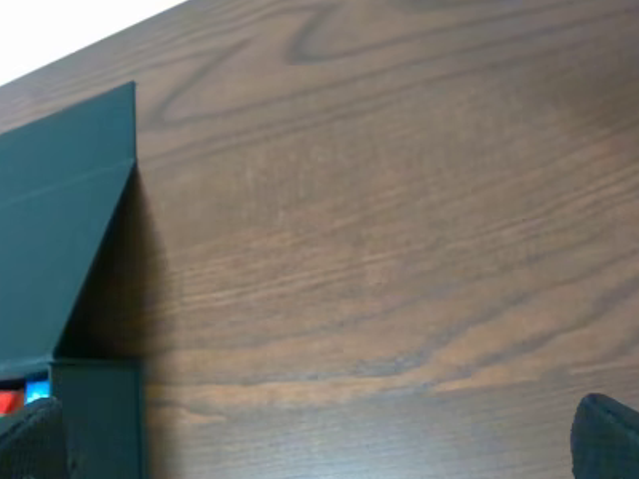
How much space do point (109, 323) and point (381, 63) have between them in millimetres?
284

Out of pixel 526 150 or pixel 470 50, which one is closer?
pixel 526 150

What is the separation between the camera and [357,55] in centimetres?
37.4

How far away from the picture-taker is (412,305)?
319mm

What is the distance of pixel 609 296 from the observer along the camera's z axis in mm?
280

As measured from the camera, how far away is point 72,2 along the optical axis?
0.461 metres

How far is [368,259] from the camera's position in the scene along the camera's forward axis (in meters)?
0.336

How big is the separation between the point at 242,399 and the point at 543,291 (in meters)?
0.203

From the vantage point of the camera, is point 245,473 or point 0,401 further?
point 0,401

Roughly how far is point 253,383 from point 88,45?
1.182ft

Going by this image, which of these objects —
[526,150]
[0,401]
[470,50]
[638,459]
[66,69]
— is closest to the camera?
[638,459]

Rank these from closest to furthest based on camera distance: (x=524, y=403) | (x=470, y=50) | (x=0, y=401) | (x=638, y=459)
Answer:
(x=638, y=459)
(x=524, y=403)
(x=470, y=50)
(x=0, y=401)

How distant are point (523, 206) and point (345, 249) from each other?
4.42 inches

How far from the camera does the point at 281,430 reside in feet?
1.086

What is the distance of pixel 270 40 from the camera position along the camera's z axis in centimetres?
40.6

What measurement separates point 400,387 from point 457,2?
0.257 m

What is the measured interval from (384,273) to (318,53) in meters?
0.175

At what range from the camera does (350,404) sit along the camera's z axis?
0.319 m

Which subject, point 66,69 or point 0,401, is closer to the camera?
point 0,401

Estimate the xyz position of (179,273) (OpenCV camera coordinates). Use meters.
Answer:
(-0.105, 0.026, 0.388)

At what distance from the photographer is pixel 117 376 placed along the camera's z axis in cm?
35.7

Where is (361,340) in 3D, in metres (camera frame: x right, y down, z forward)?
(0.027, 0.064, 0.325)

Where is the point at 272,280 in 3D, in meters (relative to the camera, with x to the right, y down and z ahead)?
(-0.033, 0.028, 0.358)
